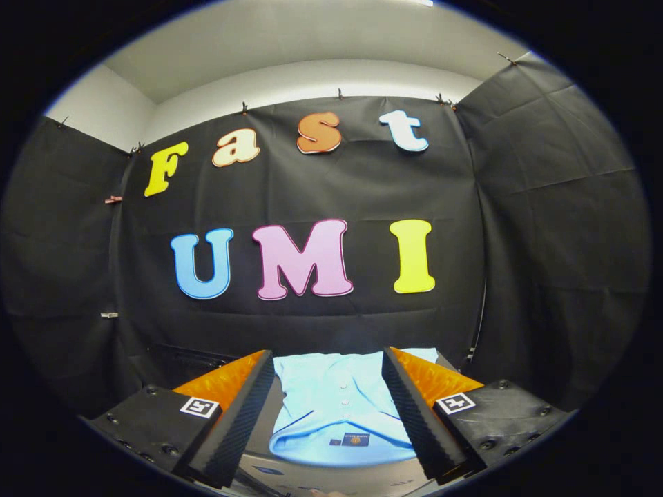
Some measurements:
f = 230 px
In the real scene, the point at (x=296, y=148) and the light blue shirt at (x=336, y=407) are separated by 98.2 cm, point to point.
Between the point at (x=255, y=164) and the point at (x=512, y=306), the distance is 119.9 cm.
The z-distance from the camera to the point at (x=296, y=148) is 86.3 cm.
